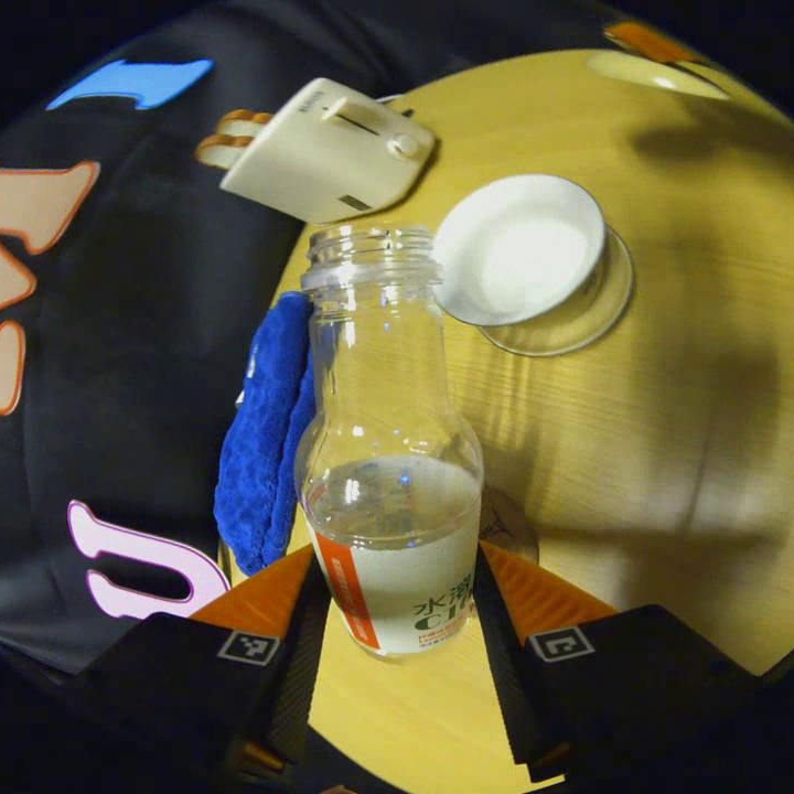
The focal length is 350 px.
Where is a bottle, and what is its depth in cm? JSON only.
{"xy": [390, 441], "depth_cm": 8.8}
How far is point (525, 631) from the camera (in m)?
0.071
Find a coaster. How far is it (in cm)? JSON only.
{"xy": [510, 527], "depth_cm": 15.1}
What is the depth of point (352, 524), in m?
0.088
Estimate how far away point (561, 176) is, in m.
0.172
